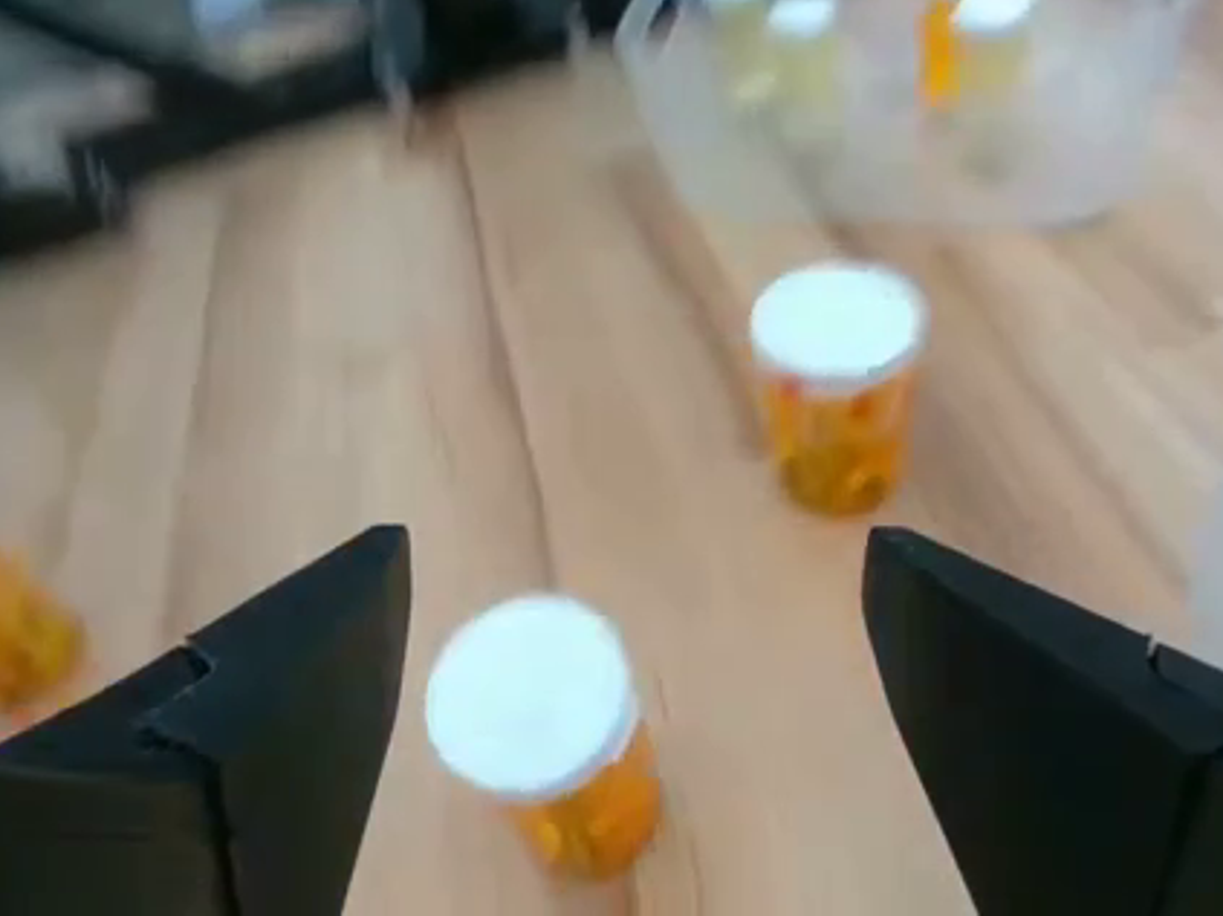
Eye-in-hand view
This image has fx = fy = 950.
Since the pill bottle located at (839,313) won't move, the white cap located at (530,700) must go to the right in the image to meet it.
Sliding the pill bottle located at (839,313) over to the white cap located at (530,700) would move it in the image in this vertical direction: down.
